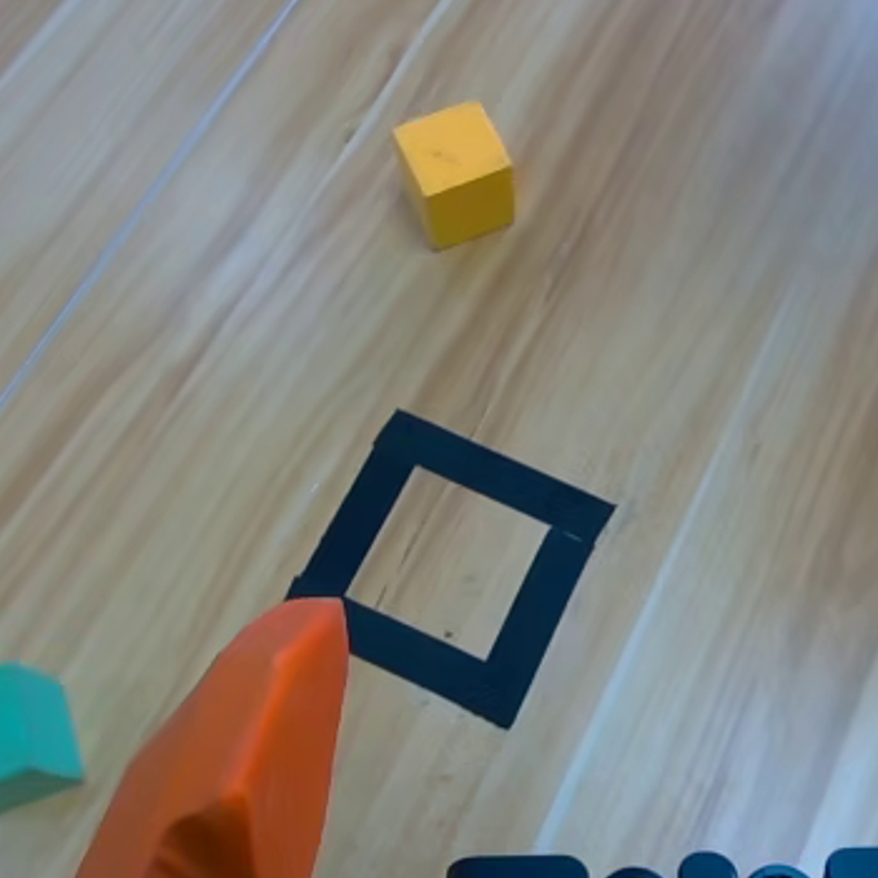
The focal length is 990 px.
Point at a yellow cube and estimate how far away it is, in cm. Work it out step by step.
Location: (457, 164)
Endpoints: (437, 114), (480, 234)
Span in pixels = √((480 - 437)² + (234 - 114)²) = 127 px
Actual span ≈ 5.2 cm
Depth = focal length × actual span / span in pixels = 990 × 5.2 / 127 = 40.5 cm
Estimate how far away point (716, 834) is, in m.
0.367
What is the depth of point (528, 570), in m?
0.398
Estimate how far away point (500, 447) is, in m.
0.415
